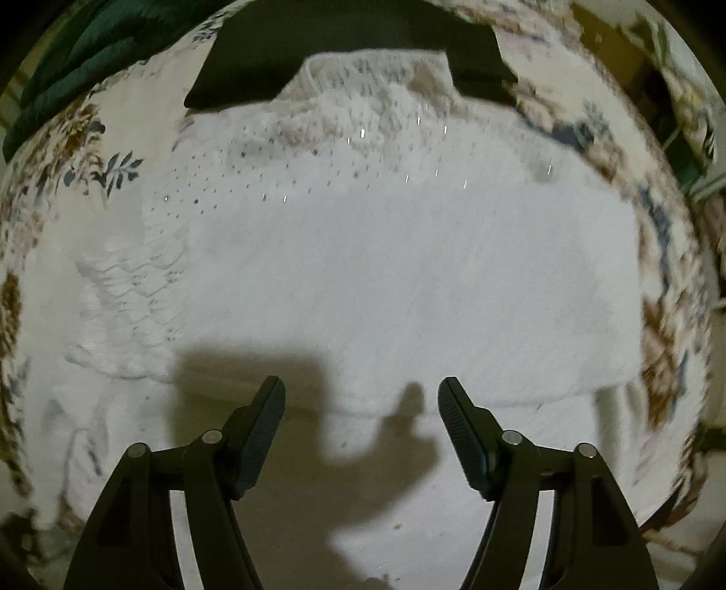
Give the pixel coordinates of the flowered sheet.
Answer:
[67, 150]

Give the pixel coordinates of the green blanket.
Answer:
[81,53]

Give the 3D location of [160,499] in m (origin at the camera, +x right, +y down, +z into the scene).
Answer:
(-0.059, 0.057, 0.051)

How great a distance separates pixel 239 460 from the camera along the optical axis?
0.215ft

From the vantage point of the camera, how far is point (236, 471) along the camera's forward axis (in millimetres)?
64

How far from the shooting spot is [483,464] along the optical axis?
6.6cm

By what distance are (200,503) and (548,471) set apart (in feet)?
0.31

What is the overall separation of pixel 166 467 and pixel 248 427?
0.03 metres

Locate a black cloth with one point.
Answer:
(344, 41)

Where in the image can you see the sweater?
(386,272)

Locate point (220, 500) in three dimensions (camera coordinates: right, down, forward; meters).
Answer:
(-0.033, 0.046, 0.048)

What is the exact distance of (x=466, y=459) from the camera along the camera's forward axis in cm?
7.7

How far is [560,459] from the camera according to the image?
0.06 m

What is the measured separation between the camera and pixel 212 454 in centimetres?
6.3

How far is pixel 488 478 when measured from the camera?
0.205 ft

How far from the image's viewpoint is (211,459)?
0.06 metres

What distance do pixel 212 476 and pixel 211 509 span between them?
12 mm
